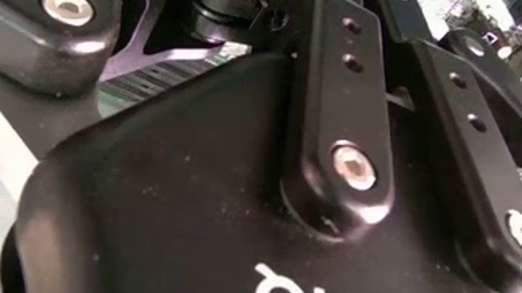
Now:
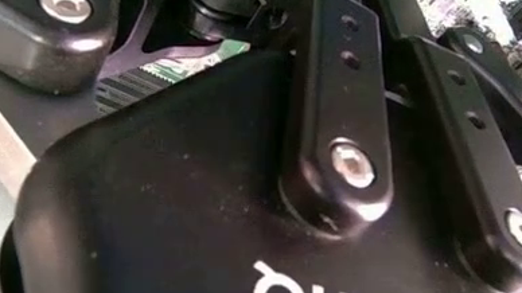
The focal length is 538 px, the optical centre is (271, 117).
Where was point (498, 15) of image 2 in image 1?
[499, 4]
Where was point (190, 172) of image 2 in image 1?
on the gripper
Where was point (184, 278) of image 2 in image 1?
on the gripper
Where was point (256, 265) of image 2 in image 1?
on the gripper
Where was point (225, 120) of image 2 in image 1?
on the gripper
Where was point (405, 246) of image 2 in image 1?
on the gripper
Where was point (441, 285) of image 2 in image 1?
on the gripper
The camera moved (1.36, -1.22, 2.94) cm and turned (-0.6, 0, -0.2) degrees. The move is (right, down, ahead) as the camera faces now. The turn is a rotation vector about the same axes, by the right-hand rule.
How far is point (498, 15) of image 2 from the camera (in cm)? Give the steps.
In image 1: (499, 4)
Lens distortion: small
With the camera's turn undone = (499, 4) rotated by (0.6, 0, 0.2) degrees = (500, -1)
Disparity in y = -1 - 15 = -16 px
Pixels from centre = -1 - 117 = -118 px
Depth = (focal length * move down - pixels from centre * move ahead) / disparity = (538 * (-1.22) - (-118) * 2.94) / (-16) = (-656.36 - (-346.92)) / (-16) = -309.44 / (-16) = 19.3 cm
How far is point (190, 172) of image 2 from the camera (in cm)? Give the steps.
In image 1: it moves with the camera, so can't triangulate
Depth ~ 6.1 cm
